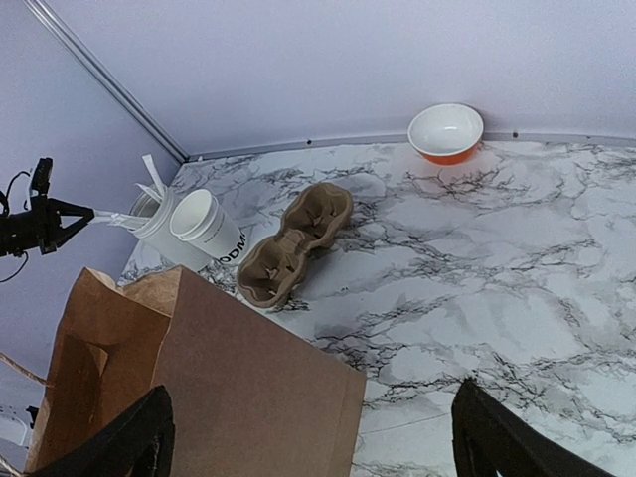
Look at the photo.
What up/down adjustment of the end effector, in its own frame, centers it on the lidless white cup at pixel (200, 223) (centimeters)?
down 11.3
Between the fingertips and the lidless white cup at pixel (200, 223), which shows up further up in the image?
The lidless white cup at pixel (200, 223)
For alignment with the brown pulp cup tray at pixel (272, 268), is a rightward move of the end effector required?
No
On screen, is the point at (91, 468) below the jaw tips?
Yes
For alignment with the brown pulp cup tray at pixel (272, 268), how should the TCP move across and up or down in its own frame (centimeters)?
left 5.7, then down 19.1
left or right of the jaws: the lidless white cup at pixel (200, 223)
left
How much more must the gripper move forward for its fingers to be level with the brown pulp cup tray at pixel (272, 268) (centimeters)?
39.4
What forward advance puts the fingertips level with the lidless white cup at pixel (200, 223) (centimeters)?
39.5
